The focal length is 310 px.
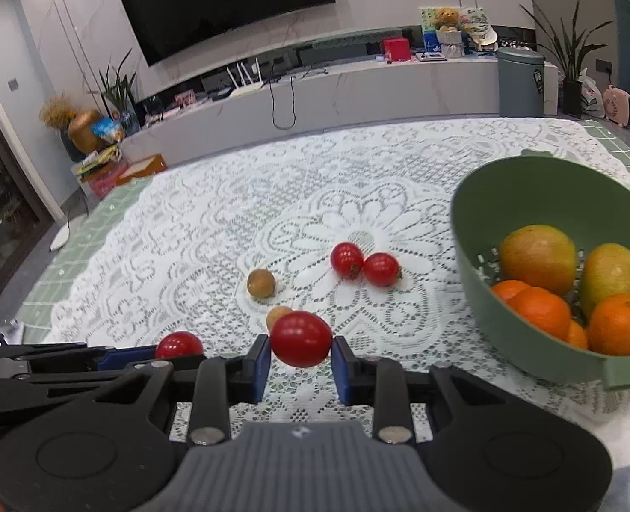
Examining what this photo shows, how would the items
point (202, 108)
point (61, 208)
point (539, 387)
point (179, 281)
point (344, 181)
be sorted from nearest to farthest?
1. point (539, 387)
2. point (179, 281)
3. point (344, 181)
4. point (202, 108)
5. point (61, 208)

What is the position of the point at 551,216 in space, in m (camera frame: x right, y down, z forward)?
(0.224, -0.039, 0.240)

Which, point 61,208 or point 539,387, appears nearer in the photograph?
point 539,387

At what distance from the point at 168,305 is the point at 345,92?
1550 mm

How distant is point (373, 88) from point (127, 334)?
1.620 meters

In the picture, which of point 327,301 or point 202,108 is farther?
point 202,108

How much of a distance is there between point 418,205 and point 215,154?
5.846 feet

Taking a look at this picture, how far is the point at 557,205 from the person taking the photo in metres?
0.233

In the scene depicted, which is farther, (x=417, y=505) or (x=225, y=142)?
(x=225, y=142)

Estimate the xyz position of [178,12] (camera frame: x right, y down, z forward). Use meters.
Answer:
(-0.781, -1.455, 1.356)

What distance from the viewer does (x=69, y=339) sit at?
0.324 m

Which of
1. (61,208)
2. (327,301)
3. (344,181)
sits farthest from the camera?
(61,208)

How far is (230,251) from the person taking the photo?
36.6 cm

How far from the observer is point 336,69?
152.6 centimetres

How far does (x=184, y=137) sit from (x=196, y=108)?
208 mm

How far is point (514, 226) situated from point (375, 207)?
16.1 centimetres

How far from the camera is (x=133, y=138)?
1.826m

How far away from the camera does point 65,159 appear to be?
2089mm

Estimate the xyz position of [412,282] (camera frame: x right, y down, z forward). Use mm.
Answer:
(85, 23, 270)

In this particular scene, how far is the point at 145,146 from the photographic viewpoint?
1862mm

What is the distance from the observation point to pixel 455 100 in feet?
4.782

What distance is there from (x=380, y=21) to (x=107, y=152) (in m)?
1.945

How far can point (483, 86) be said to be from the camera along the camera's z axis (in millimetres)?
1363
